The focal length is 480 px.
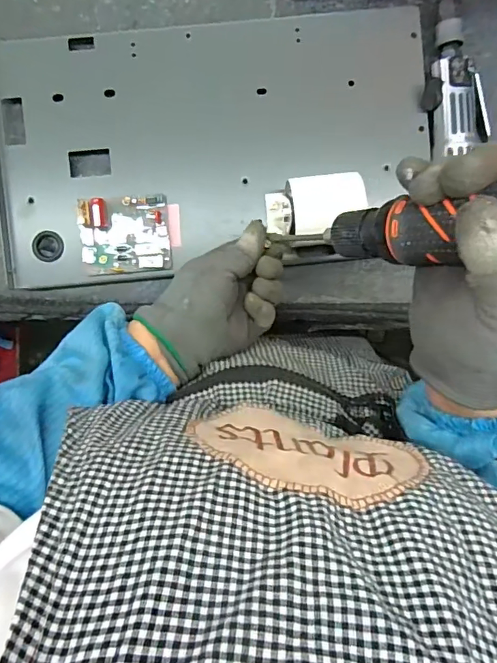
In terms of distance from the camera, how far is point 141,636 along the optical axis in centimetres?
15.4

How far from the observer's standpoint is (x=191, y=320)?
14.24 inches

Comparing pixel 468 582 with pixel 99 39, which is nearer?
pixel 468 582

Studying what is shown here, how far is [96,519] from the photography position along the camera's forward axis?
18.9 centimetres

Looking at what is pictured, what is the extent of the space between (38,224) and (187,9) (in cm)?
26.2

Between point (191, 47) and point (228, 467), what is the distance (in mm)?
412

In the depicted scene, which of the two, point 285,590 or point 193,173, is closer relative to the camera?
point 285,590

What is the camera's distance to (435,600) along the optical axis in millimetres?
175

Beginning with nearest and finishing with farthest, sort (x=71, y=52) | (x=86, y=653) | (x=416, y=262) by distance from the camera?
1. (x=86, y=653)
2. (x=416, y=262)
3. (x=71, y=52)

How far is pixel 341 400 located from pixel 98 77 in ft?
1.228

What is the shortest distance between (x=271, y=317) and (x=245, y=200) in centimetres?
12.6

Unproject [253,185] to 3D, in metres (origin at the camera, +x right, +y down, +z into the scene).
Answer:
(0.005, -0.144, 0.457)

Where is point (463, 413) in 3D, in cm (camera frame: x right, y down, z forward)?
(12.9, 4.8, 29.3)

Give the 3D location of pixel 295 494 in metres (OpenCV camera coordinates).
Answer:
(0.020, 0.067, 0.205)

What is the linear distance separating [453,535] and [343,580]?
2.33 inches

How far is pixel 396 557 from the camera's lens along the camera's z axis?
0.189 m

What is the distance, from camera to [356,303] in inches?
19.14

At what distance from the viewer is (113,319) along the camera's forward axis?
349 millimetres

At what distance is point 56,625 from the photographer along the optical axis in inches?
6.27

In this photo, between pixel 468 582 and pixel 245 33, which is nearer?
pixel 468 582

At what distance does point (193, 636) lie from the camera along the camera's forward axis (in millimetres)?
158

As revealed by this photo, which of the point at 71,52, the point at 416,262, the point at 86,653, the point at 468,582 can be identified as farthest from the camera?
the point at 71,52

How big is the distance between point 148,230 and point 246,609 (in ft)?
1.160
